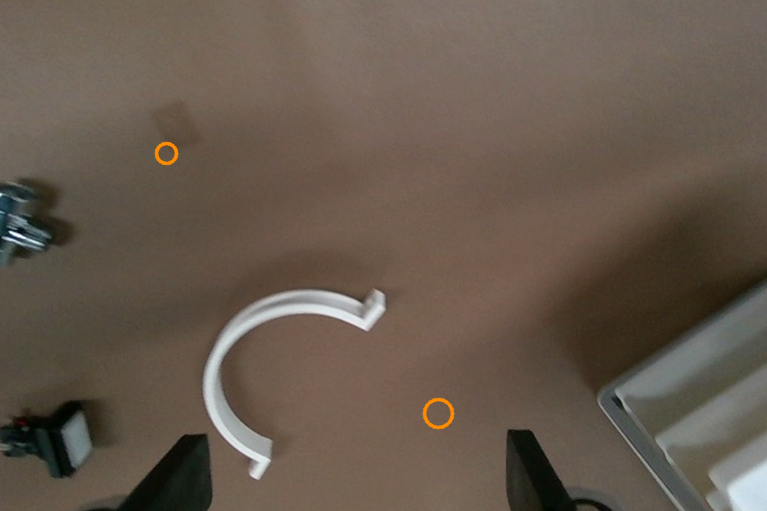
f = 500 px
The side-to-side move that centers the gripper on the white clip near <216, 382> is 13.2cm left.
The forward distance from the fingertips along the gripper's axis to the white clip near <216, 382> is 23.1cm.
